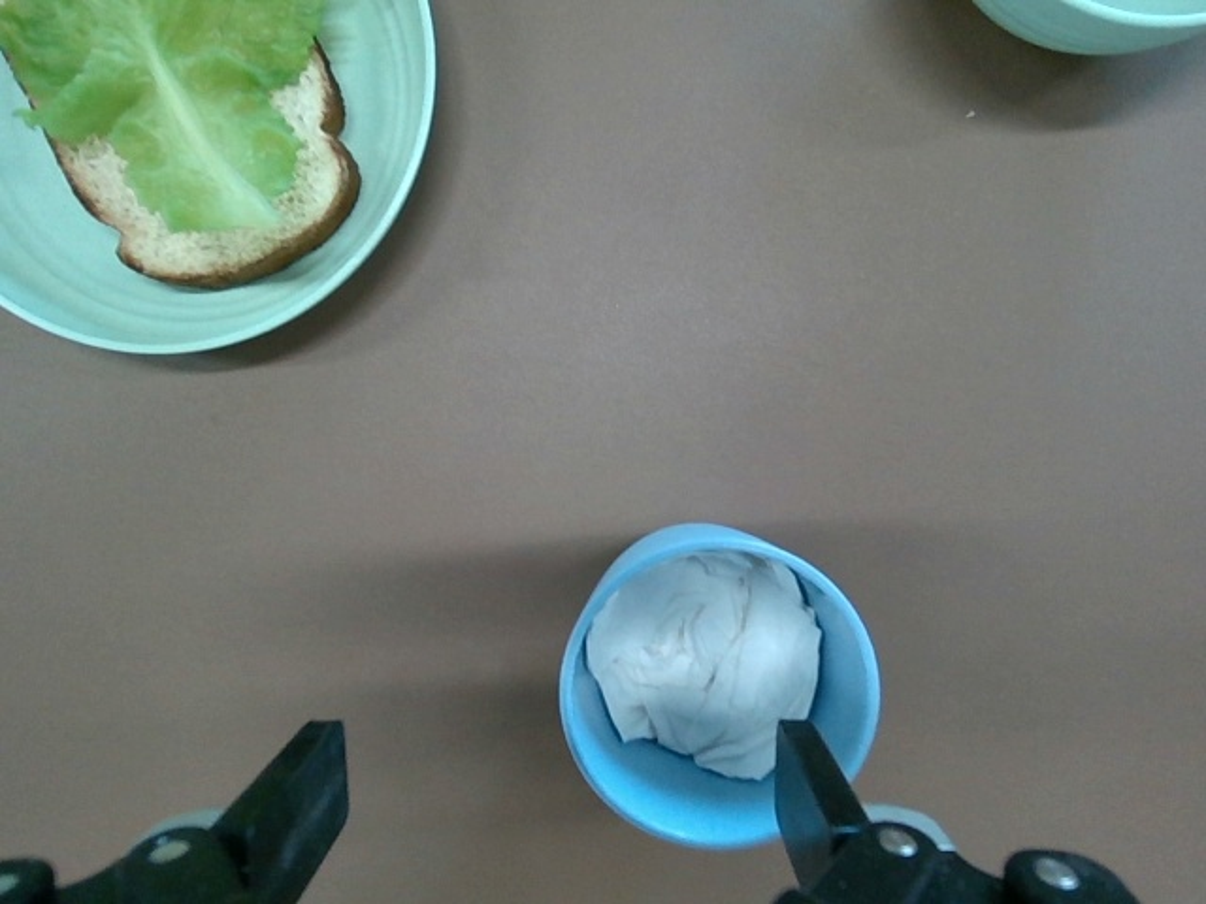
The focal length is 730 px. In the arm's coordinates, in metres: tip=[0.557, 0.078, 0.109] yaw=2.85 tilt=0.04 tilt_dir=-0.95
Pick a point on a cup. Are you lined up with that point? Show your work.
Cup: at (698, 808)
Spot straight below the gripper: (573, 688)
Offset right in the picture ≈ 0.032 m
Offset up in the picture ≈ -0.035 m
Picture right, in the arm's axes = (cos(yaw), sin(yaw)) = (cos(2.85), sin(2.85)) = (-0.958, 0.287)
Picture up, in the arm's axes = (-sin(yaw), cos(yaw)) = (-0.287, -0.958)
Move = offset right · picture right + offset up · picture up = 0.032 · (-0.958, 0.287) + (-0.035) · (-0.287, -0.958) = (-0.021, 0.043) m
New position = tip + move = (0.557, 0.078) + (-0.021, 0.043) = (0.536, 0.121) m
Length of the move = √((-0.021)² + 0.043²) = 0.048 m
Lined up (within 0.02 m)? 0.048 ≥ 0.02, so no
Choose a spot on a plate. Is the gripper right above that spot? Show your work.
Plate: at (65, 281)
Spot straight below the gripper: (573, 688)
Offset right in the picture ≈ -0.194 m
Offset up in the picture ≈ 0.124 m
Picture right, in the arm's axes = (cos(yaw), sin(yaw)) = (cos(2.85), sin(2.85)) = (-0.958, 0.287)
Picture up, in the arm's axes = (-sin(yaw), cos(yaw)) = (-0.287, -0.958)
Move = offset right · picture right + offset up · picture up = -0.194 · (-0.958, 0.287) + 0.124 · (-0.287, -0.958) = (0.150, -0.174) m
New position = tip + move = (0.557, 0.078) + (0.150, -0.174) = (0.707, -0.096) m
Length of the move = √(0.150² + (-0.174)²) = 0.230 m
Lined up (within 0.02 m)? 0.230 ≥ 0.02, so no
